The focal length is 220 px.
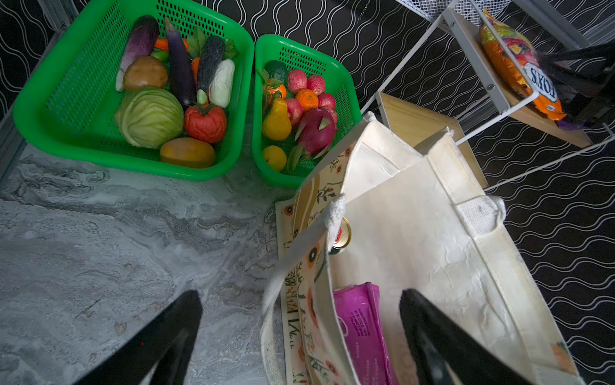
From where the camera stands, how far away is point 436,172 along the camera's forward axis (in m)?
0.26

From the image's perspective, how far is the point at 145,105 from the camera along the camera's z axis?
324mm

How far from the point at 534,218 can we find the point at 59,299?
1.06m

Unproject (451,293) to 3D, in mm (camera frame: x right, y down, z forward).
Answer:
(185, 131, 266)

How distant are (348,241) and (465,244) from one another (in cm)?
15.9

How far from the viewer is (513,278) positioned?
22.2 centimetres

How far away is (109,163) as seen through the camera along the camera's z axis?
0.902 ft

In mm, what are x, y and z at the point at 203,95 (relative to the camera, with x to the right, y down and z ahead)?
(-194, -156, 424)

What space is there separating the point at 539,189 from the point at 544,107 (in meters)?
0.51

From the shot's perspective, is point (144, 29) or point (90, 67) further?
point (144, 29)

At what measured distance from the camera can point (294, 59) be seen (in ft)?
1.85

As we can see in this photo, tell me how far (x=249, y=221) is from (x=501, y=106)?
1.355 feet

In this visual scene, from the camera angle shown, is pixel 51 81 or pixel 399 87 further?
pixel 399 87

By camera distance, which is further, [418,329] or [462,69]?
[462,69]

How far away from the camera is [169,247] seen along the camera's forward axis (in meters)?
0.34

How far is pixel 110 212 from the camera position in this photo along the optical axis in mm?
329

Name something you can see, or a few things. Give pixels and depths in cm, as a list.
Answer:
- green fruit basket [346,84]: 57.9 cm
- pink dragon fruit [316,128]: 46.8 cm

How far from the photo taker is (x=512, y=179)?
2.278 ft
